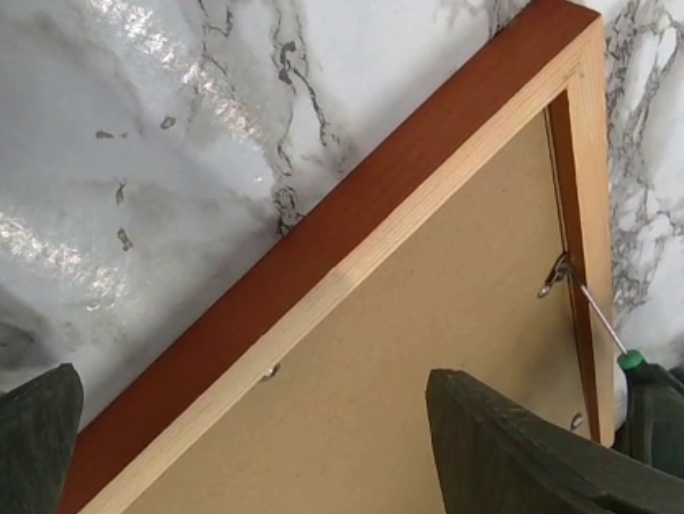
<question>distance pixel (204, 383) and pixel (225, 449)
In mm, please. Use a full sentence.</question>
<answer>Measured point to point, pixel (204, 383) and pixel (225, 449) are 47 mm apart.</answer>
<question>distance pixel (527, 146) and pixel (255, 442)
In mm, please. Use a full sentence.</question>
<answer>Measured point to point, pixel (527, 146) and pixel (255, 442) are 127 mm apart.</answer>
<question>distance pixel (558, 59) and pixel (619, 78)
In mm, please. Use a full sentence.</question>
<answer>Measured point to point, pixel (558, 59) and pixel (619, 78) are 77 mm apart.</answer>
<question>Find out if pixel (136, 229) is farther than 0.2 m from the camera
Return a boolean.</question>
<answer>False</answer>
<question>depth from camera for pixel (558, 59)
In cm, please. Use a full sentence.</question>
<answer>Along the camera's viewing axis, pixel (558, 59) is 17 cm out.</answer>
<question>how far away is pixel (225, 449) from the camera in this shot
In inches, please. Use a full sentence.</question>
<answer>Pixel (225, 449) sits 8 in from the camera.</answer>
